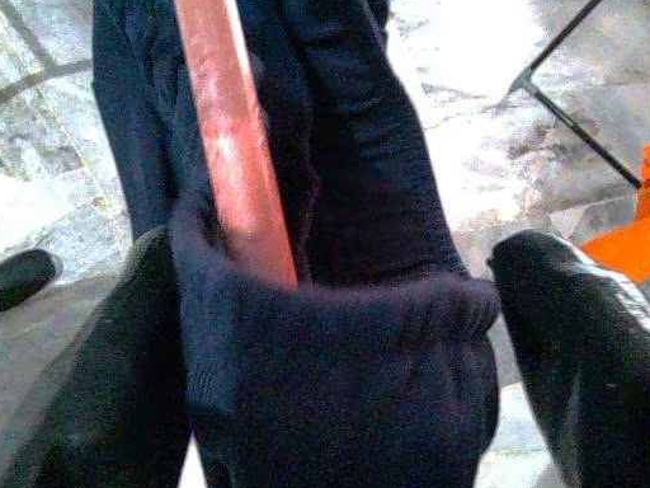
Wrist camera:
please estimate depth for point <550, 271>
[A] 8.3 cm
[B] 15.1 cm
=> A
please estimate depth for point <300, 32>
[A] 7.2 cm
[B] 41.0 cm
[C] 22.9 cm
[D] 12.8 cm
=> D
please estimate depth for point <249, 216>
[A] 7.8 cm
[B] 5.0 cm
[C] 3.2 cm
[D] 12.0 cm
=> A
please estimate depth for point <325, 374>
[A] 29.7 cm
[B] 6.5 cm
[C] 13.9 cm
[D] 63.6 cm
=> B
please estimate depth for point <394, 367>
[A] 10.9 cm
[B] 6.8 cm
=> B
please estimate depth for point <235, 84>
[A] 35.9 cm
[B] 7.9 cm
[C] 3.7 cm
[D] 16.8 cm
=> B
